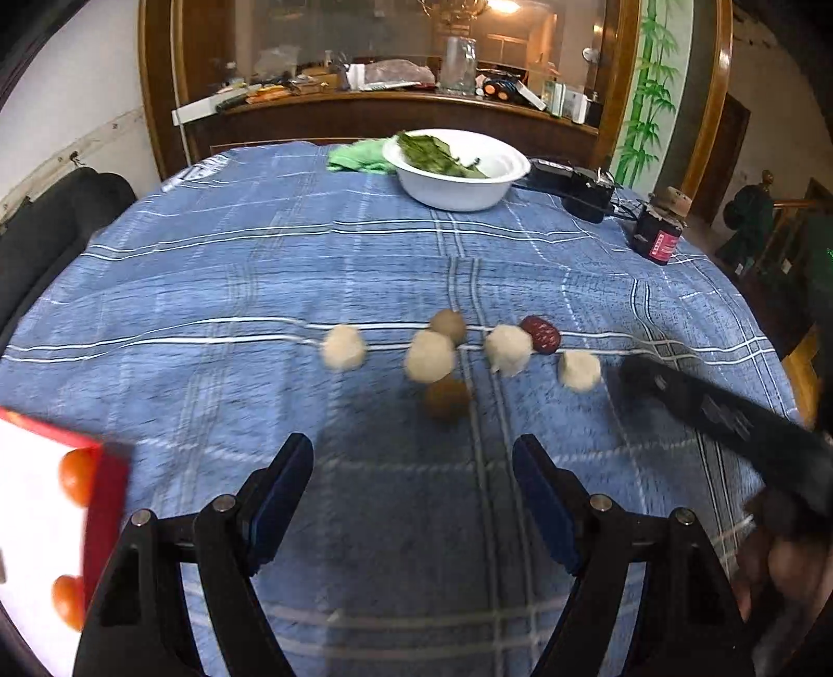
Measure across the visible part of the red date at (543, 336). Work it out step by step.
Real span ≈ 2.5 cm
Edges: (531, 315), (554, 353)
Span in pixels = √((554 − 531)² + (353 − 315)²) = 44 px
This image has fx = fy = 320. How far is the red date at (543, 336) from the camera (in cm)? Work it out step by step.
Distance = focal length × real span / span in pixels = 320 × 2.5 / 44 = 18.2 cm
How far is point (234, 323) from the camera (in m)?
0.177
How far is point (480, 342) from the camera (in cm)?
17.9
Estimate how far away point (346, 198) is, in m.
0.295
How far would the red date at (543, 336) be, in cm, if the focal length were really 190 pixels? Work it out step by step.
Distance = focal length × real span / span in pixels = 190 × 2.5 / 44 = 10.8 cm
